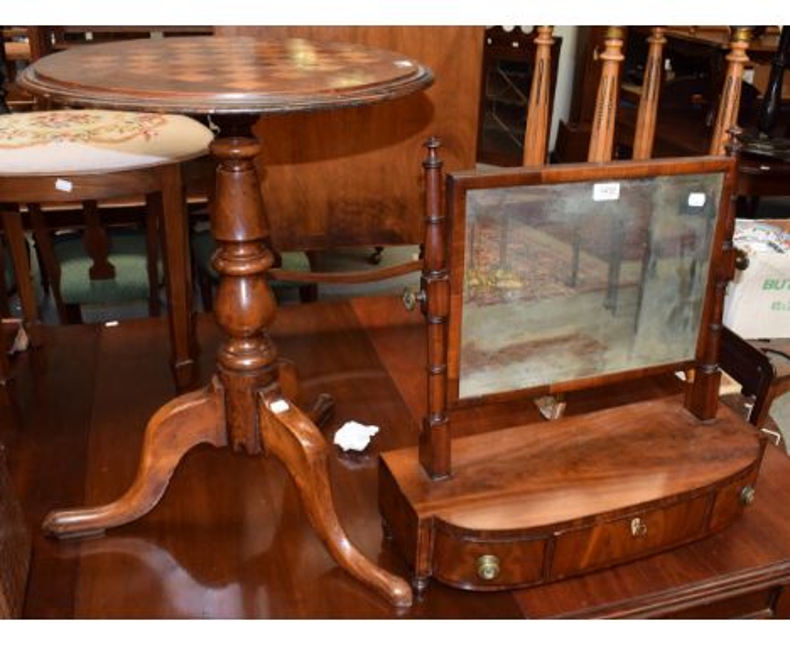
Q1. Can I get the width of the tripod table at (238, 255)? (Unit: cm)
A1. It's about 56.7 cm across.

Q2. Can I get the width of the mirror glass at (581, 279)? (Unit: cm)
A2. It's about 38.5 cm across.

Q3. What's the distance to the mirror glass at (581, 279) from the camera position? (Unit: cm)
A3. It's roughly 181.2 cm from the lens.

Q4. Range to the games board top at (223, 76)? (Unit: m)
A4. Somewhere near 1.636 m.

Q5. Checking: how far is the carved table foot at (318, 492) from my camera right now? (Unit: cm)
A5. 181.3 cm.

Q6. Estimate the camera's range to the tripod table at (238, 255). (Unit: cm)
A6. Approximately 180.5 cm.

